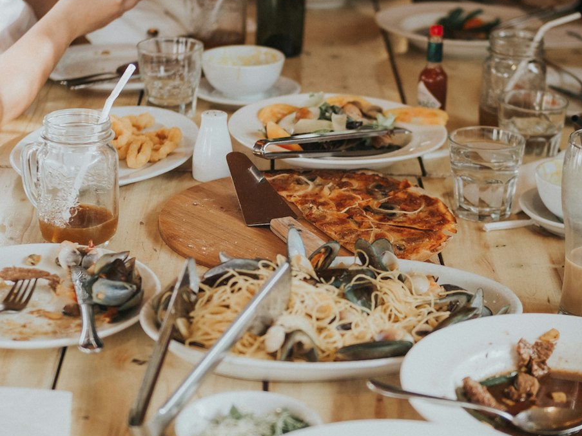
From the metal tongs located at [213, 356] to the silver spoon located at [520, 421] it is twenty-seven centimetres.
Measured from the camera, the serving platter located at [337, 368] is one hundred twenty-six centimetres away.
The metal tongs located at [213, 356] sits one hundred eighteen centimetres from the camera.
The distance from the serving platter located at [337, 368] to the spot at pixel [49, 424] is twenty-six centimetres.
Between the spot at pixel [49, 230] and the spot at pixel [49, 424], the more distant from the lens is the spot at pixel [49, 230].
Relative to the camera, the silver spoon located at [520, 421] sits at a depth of one hundred twenty-two centimetres.
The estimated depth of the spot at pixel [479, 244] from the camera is one hundred sixty-one centimetres.
